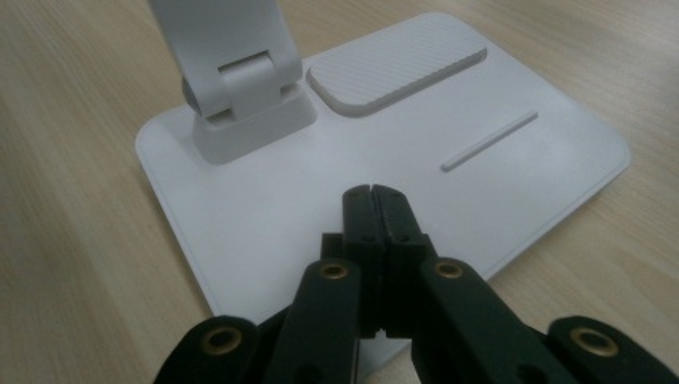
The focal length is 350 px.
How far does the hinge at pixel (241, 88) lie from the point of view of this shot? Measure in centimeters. It's about 11.3 cm away.
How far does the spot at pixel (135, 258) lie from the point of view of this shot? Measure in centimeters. It's about 12.4 cm away.
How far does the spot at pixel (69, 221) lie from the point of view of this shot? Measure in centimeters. It's about 13.1 cm away.
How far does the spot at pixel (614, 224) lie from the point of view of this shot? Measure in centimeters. It's about 13.6 cm away.
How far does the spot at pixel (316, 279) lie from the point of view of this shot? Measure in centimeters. It's about 6.7 cm away.
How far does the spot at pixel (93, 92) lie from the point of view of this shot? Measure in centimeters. It's about 17.3 cm away.
